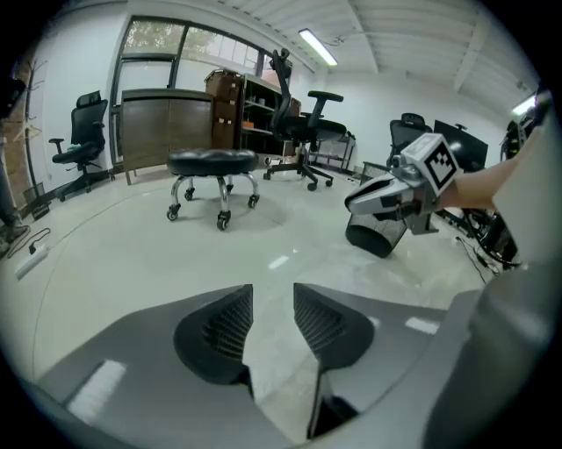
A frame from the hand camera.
**Depth to point (328, 124), please.**
778 mm

**How much distance lies between point (342, 275) and point (212, 147), point to point?**
1476 mm

**what is distance of point (209, 259) to the camera**
296 mm

**Which is closer to the camera if you compare point (346, 233) and point (212, 147)?**
Point (346, 233)

**What distance is point (241, 131) from the camera at?**
1236 mm

